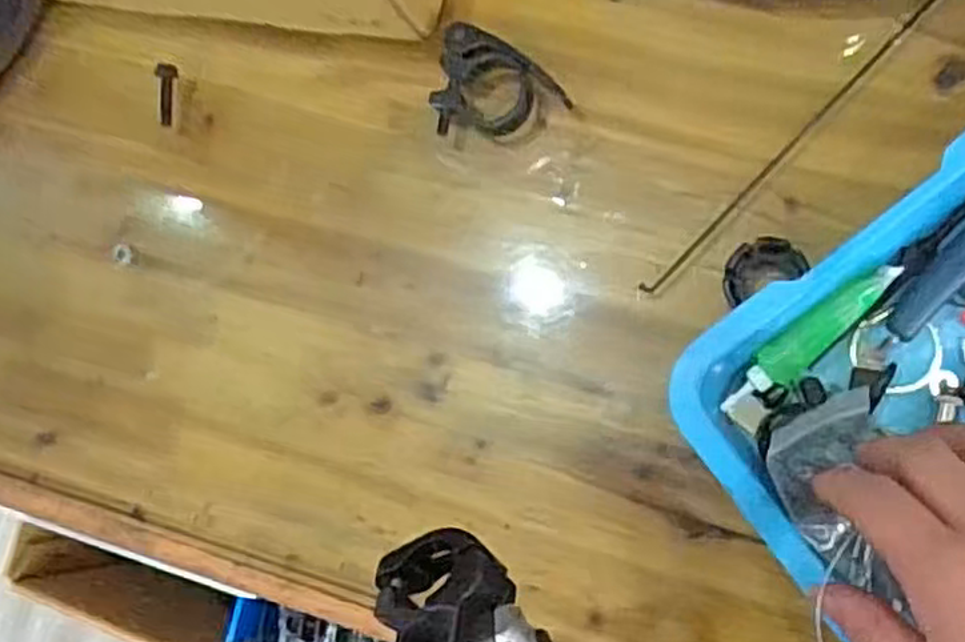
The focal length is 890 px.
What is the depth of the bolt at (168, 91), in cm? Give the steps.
Edge pixels: (165, 62), (170, 127)
Physical span across the line of sight ≈ 3.4 cm
Span in pixels = √((170 − 165)² + (127 − 62)²) = 65 px
Depth = focal length × physical span / span in pixels = 890 × 3.4 / 65 = 46.6 cm
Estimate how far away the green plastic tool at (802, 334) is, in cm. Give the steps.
Edge pixels: (723, 411), (899, 267)
Physical span across the line of sight ≈ 10.0 cm
Span in pixels = √((899 − 723)² + (411 − 267)²) = 227 px
Depth = focal length × physical span / span in pixels = 890 × 10.0 / 227 = 39.2 cm
